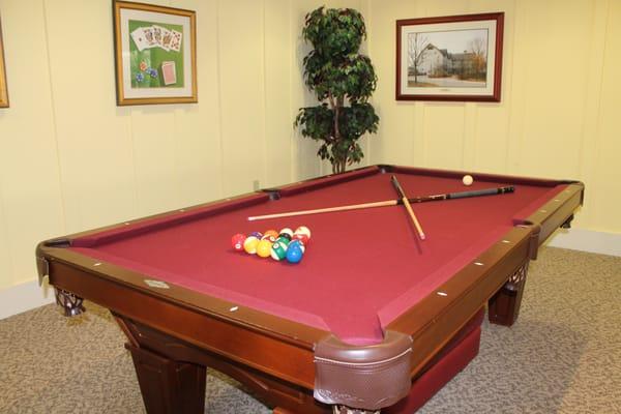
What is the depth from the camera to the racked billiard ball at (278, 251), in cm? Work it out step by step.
Edge pixels: (278, 241), (278, 261)
True size parallel to the image plane ≈ 6.4 cm
Size in pixels = 261 - 241 = 20 px
Focal length ≈ 550 px
Distance from the camera = focal length * true size / size in pixels = 550 * 6.4 / 20 = 176.0 cm
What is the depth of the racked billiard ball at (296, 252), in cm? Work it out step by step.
Edge pixels: (294, 240), (294, 263)
True size parallel to the image plane ≈ 7.4 cm
Size in pixels = 263 - 240 = 23 px
Distance from the camera = focal length * true size / size in pixels = 550 * 7.4 / 23 = 177.0 cm
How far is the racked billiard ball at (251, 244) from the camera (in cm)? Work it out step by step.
Edge pixels: (253, 235), (248, 254)
True size parallel to the image plane ≈ 6.4 cm
Size in pixels = sqrt((253 - 248)^2 + (254 - 235)^2) = 20 px
Distance from the camera = focal length * true size / size in pixels = 550 * 6.4 / 20 = 176.0 cm
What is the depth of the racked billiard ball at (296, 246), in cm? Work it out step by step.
Edge pixels: (287, 247), (305, 247)
True size parallel to the image plane ≈ 6.0 cm
Size in pixels = 305 - 287 = 18 px
Distance from the camera = focal length * true size / size in pixels = 550 * 6.0 / 18 = 183.3 cm
